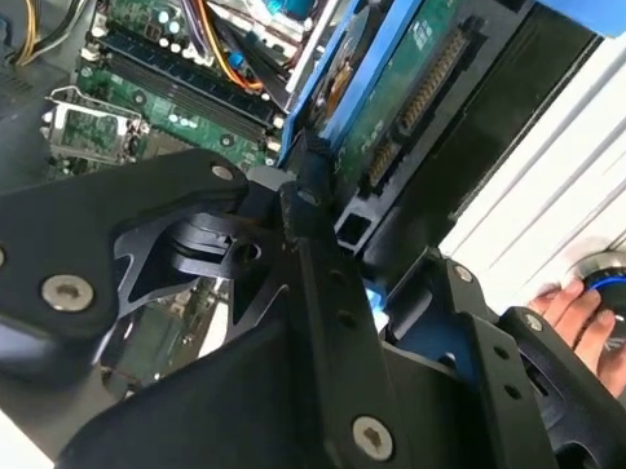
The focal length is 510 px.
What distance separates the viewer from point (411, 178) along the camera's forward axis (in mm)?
124

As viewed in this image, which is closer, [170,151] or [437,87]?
[437,87]

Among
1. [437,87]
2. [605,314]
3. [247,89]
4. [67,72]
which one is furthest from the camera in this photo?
[605,314]

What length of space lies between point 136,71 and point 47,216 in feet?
1.084

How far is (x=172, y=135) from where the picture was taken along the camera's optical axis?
42.1 centimetres

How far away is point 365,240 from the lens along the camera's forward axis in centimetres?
13.4

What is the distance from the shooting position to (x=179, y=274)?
10.8 centimetres

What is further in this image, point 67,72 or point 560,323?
point 560,323

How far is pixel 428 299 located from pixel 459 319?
18mm

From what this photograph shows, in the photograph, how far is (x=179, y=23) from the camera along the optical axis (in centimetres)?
36.2

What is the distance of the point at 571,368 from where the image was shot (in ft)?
0.358

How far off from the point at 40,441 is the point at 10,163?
14.99 inches

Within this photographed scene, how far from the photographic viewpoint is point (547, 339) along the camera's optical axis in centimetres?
11.6

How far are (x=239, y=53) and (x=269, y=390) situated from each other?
0.948 feet

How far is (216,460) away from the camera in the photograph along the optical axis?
2.47 inches

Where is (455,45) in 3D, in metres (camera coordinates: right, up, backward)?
(0.031, 0.041, -0.108)

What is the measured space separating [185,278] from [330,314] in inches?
1.55

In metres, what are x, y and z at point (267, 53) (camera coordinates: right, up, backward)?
(-0.030, 0.119, -0.331)

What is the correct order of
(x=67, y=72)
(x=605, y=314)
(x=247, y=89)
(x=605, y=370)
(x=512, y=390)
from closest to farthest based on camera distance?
(x=512, y=390) < (x=247, y=89) < (x=67, y=72) < (x=605, y=314) < (x=605, y=370)

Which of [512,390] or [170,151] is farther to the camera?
[170,151]

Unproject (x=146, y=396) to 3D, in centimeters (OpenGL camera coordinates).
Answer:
(-2.1, -2.1, -6.7)

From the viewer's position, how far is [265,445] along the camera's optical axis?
6.8cm

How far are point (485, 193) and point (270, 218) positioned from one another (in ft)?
1.187
